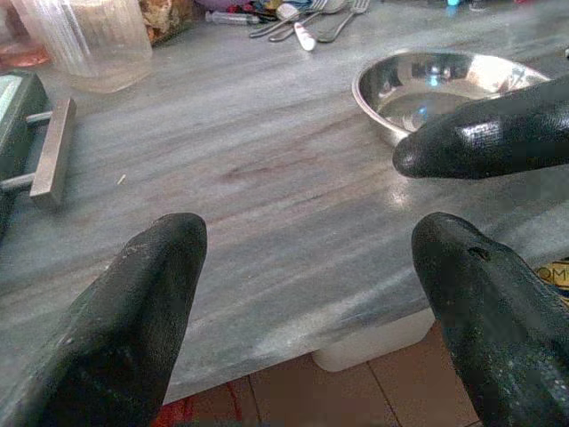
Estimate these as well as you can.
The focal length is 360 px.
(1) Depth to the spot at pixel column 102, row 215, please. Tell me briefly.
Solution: I'd say 0.199 m.
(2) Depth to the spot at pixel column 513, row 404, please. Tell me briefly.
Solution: I'd say 0.060 m.
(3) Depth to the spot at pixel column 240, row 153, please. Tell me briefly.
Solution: I'd say 0.237 m.
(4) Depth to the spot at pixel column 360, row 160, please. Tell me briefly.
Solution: I'd say 0.223 m.
